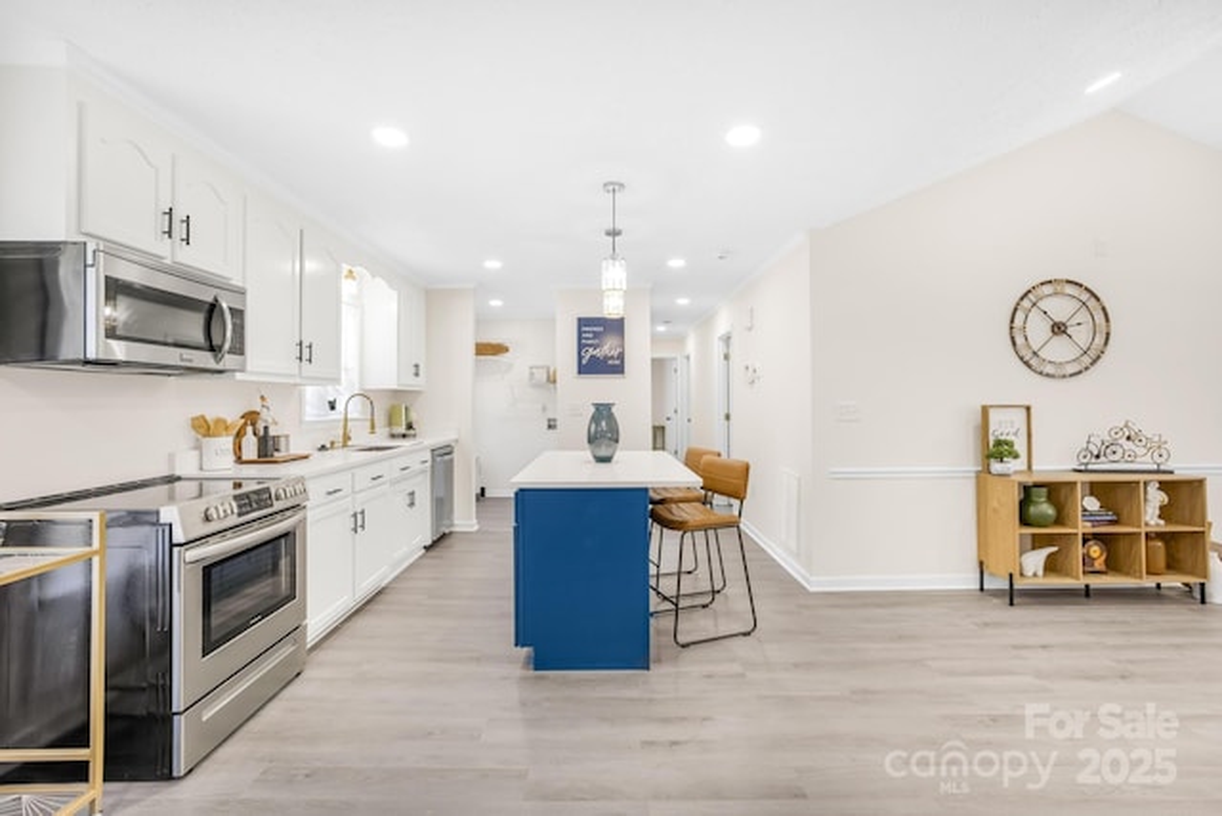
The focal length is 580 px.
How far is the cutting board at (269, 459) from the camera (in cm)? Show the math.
Edge pixels: (236, 463), (311, 456)
Actual size ~ 40.5 cm
Size in the image = sqrt((311 - 236)**2 + (463 - 456)**2) = 75 px
Distance from the camera = focal length * actual size / size in the image = 580 * 40.5 / 75 = 313.2 cm
